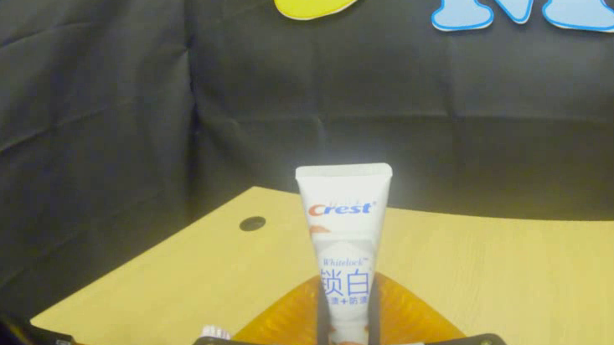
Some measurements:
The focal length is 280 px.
Prompt: Along the viewing direction, how far away is the spot at <486, 134> (centimetres)? Reply in plain English.
Response: The distance from the camera to the spot at <486, 134> is 37.8 cm.

Prompt: Can you estimate how far the spot at <519, 52> is from the spot at <153, 132> (centimetres)? Reply in plain English.
Response: The spot at <519, 52> lies at a distance from the spot at <153, 132> of about 100.3 cm.

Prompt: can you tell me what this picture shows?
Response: a white crest tube stands upright near the gripper's orange fingers, with a light wooden table and a dark cloth backdrop behind it.

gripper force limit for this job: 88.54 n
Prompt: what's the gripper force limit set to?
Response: it's set to 88.54 n.

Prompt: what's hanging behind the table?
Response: a dark cloth is hanging behind the table.

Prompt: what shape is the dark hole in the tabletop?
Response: it looks like an oval.

